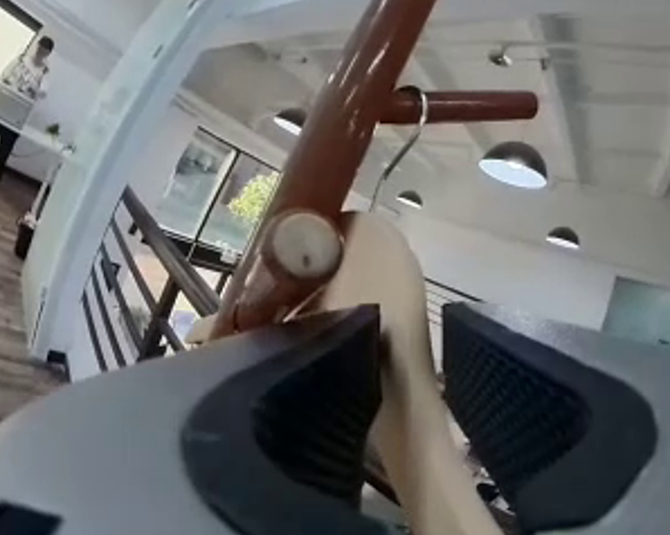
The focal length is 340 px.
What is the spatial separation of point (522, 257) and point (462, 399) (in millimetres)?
6276

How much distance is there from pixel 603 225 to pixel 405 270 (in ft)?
20.366

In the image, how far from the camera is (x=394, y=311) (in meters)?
0.126

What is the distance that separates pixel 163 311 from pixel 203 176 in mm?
4564

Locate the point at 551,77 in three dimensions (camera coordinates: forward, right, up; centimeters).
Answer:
(259.6, 219.2, 181.5)

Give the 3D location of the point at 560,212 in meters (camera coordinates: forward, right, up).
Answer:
(5.010, 3.819, 0.721)

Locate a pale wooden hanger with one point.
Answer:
(421, 448)

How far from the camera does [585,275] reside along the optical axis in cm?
480.0

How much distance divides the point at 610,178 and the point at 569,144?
145.2 cm

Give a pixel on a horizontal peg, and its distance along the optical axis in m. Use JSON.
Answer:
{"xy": [464, 109], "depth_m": 0.153}

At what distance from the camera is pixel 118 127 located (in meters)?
1.542

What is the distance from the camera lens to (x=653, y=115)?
2546 millimetres

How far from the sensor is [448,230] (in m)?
6.442

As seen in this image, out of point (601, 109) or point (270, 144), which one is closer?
point (601, 109)

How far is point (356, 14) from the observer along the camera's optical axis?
3.617ft

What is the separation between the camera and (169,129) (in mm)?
4495

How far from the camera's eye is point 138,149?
1640 mm

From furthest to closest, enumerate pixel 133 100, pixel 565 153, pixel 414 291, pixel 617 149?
pixel 565 153, pixel 617 149, pixel 133 100, pixel 414 291

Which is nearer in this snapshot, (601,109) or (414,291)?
(414,291)
